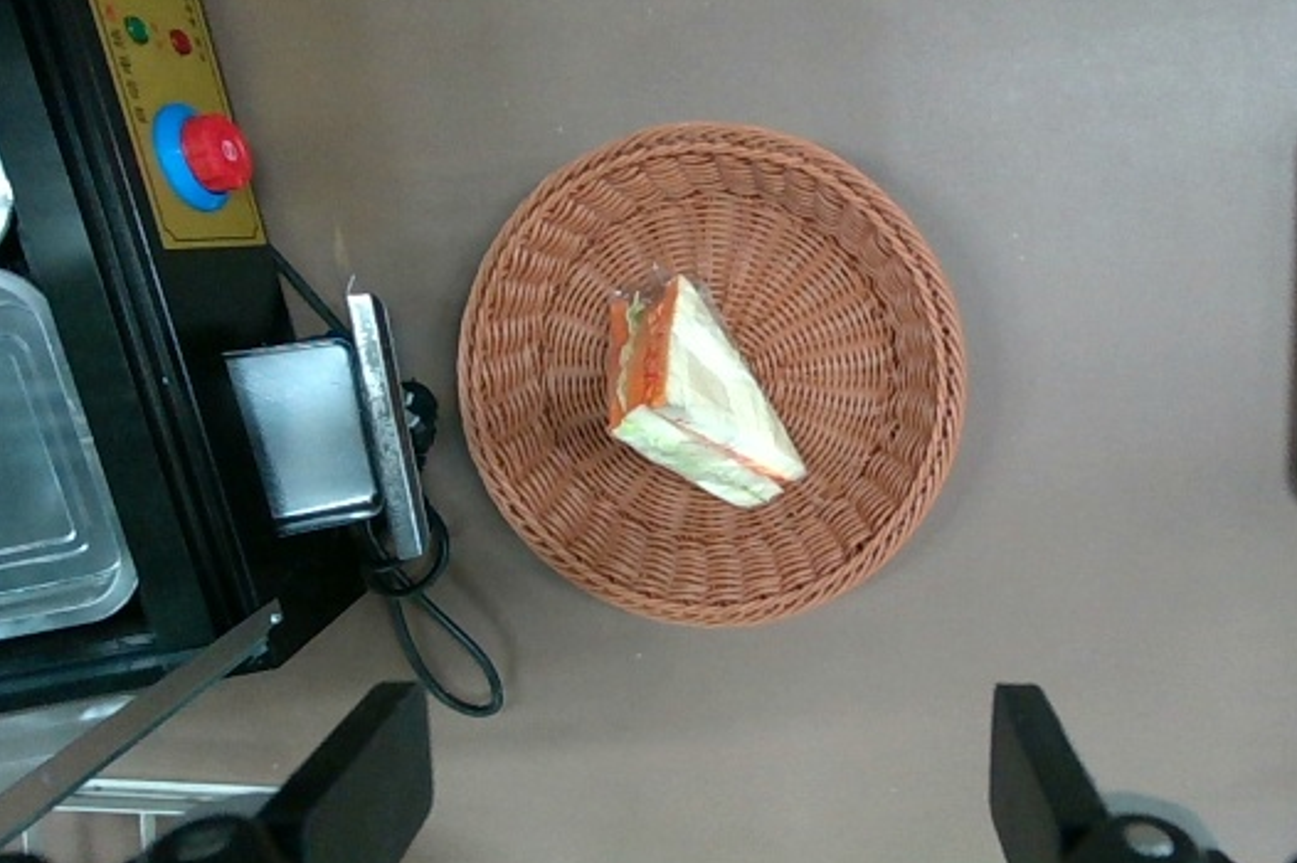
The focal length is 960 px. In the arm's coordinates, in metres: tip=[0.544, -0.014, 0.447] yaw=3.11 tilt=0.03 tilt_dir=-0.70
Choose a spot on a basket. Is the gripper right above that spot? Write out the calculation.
Basket: at (824, 279)
Going straight down, the gripper lands at: (783, 372)
Offset right in the picture ≈ 0.025 m
Offset up in the picture ≈ 0.057 m
Picture right, in the arm's axes = (cos(yaw), sin(yaw)) = (cos(3.11), sin(3.11)) = (-1.000, 0.032)
Picture up, in the arm's axes = (-sin(yaw), cos(yaw)) = (-0.032, -1.000)
Move = offset right × picture right + offset up × picture up = 0.025 × (-1.000, 0.032) + 0.057 × (-0.032, -1.000) = (-0.027, -0.056) m
New position = tip + move = (0.544, -0.014) + (-0.027, -0.056) = (0.517, -0.070) m
Distance to move = √((-0.027)² + (-0.056)²) = 0.062 m
Lined up (within 0.02 m)? 0.062 ≥ 0.02, so no
